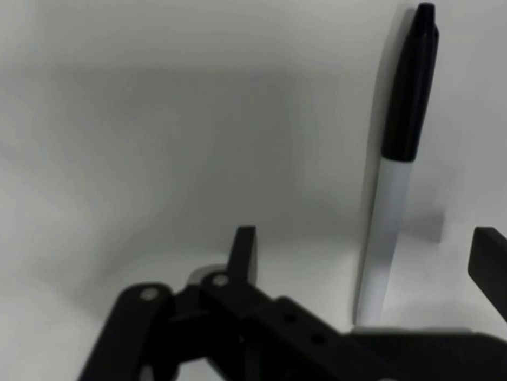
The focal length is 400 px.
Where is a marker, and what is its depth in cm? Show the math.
Location: (413, 72)
Edge pixels: (380, 161), (410, 167)
Size in pixels = √((410 - 380)² + (167 - 161)²) = 31 px
Physical size ≈ 1.2 cm
Depth = focal length × physical size / size in pixels = 400 × 1.2 / 31 = 15.5 cm
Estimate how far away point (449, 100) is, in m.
0.157
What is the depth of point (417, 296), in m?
0.191
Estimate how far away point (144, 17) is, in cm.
13.4
